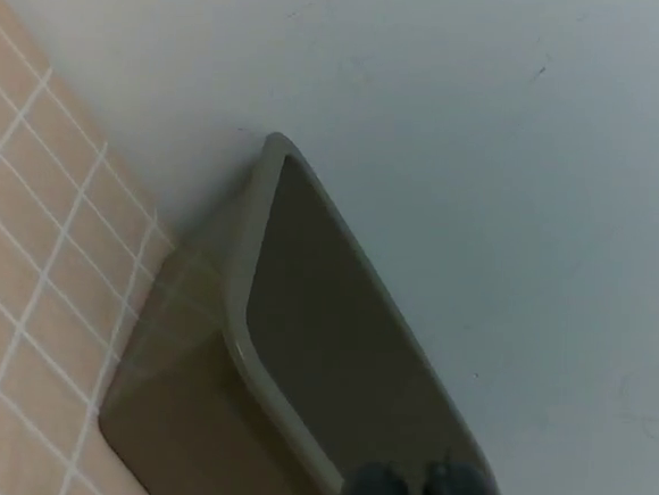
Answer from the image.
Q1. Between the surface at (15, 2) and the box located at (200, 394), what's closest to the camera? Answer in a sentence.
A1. The box located at (200, 394) sits closer.

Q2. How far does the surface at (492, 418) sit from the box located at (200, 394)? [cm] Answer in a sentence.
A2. It's about 31.5 centimeters.

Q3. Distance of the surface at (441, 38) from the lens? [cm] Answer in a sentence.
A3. That's 56.5 centimeters.

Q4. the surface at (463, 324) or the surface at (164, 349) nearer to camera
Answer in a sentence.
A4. That's the surface at (164, 349).

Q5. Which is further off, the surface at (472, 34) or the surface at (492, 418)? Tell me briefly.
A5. Farther: the surface at (492, 418)

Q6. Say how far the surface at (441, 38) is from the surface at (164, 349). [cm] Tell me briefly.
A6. Roughly 23.7 centimeters.

